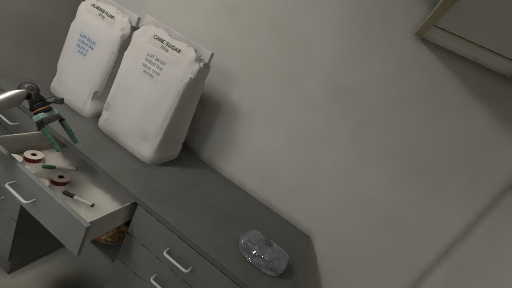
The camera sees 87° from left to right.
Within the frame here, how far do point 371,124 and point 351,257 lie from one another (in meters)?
0.70

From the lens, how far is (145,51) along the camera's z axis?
1.28 metres

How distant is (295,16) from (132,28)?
2.681 feet

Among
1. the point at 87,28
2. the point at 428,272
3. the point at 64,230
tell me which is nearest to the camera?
the point at 64,230

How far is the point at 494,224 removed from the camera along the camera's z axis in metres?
1.08

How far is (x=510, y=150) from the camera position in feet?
3.62

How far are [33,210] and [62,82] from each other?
752mm

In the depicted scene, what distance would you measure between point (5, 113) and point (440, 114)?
2.05 metres

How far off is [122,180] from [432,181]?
1.36m

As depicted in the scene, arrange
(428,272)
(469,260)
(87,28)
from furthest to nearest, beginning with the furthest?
(87,28)
(428,272)
(469,260)

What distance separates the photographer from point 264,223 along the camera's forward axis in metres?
1.37

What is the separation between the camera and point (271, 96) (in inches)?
56.23

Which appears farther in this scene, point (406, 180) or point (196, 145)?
point (196, 145)

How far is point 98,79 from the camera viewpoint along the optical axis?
137.9 cm

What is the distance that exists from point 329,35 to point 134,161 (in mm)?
1106

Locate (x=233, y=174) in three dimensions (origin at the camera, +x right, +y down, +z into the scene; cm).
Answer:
(-13.2, 17.8, 158.6)

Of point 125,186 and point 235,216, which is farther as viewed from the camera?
point 235,216

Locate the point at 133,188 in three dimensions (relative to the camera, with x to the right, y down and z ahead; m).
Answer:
(-0.514, 0.187, 1.137)

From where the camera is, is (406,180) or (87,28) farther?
(87,28)

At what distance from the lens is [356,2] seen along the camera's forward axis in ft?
3.99

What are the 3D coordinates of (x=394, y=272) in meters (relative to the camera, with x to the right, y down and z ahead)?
(0.688, 0.638, 1.346)

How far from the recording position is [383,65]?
1.22 meters

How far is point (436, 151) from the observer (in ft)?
3.93
